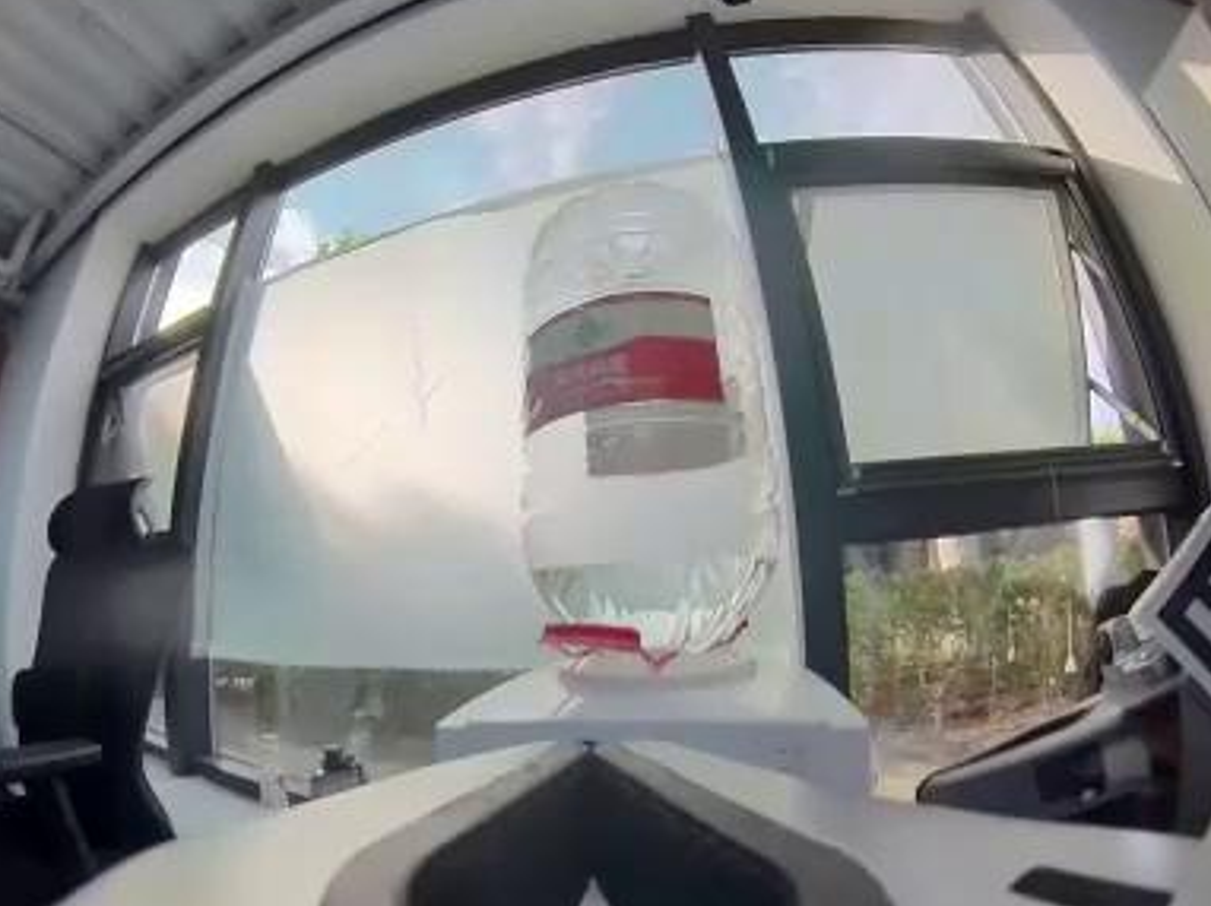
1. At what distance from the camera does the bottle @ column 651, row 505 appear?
14.1 inches.
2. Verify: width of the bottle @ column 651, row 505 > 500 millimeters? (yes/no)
No.
